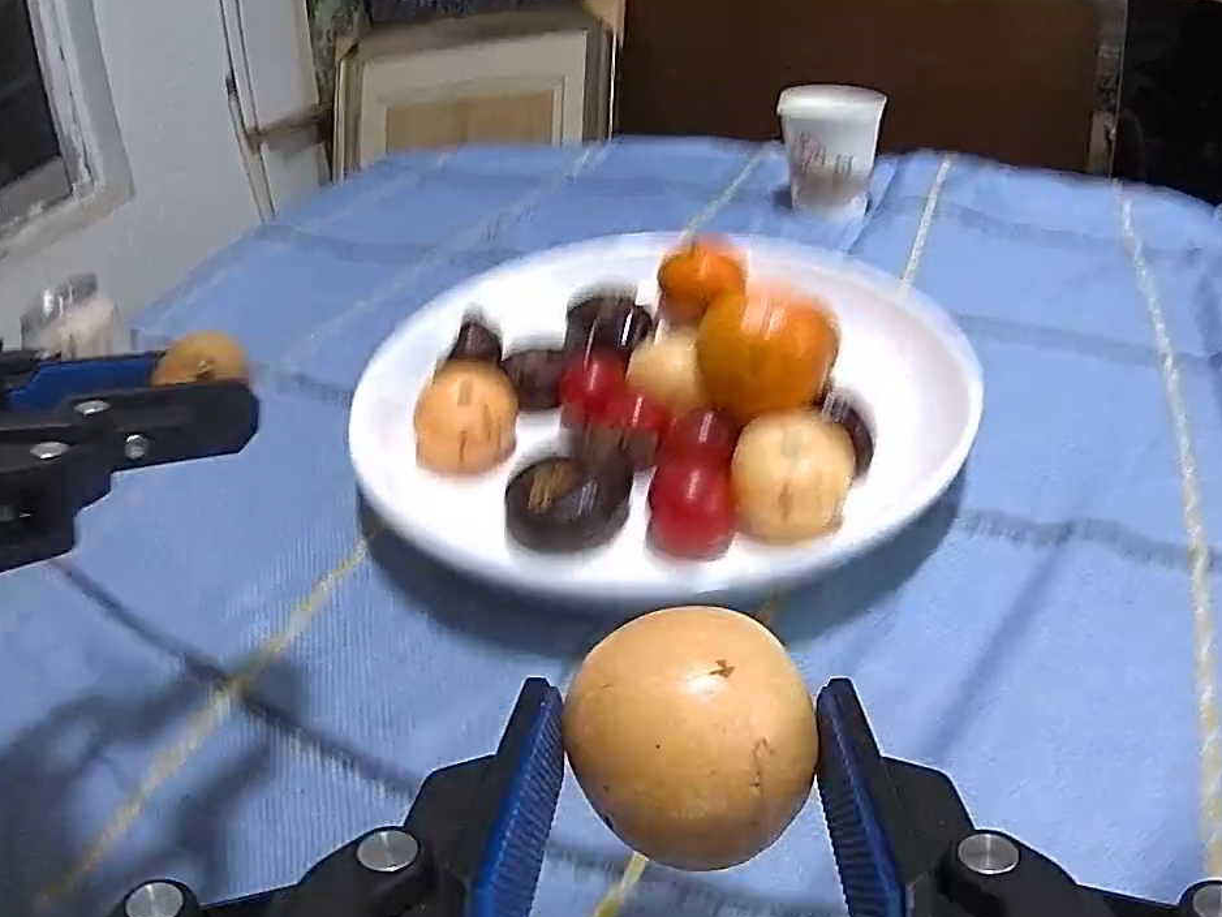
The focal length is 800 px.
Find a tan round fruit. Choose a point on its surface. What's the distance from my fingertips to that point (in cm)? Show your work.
Where the fingertips would meet: pixel (699, 719), depth ≈ 12.9 cm
Tan round fruit: pixel (689, 739), depth ≈ 10.8 cm
Ahead = object depth - fingertip depth = 10.8 - 12.9 = -2.1 cm
Right of the fingertips ≈ -0.2 cm
Down from the fingertips ≈ -0.3 cm
Straight-line distance = sqrt(ahead^2 + right^2 + down^2) = sqrt((-2.1)^2 + (-0.2)^2 + (-0.3)^2) = 2.1 cm
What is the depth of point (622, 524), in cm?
28.3
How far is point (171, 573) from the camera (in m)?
0.289
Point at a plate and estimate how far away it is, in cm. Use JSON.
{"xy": [929, 354], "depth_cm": 33.1}
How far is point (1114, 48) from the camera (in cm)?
101.2
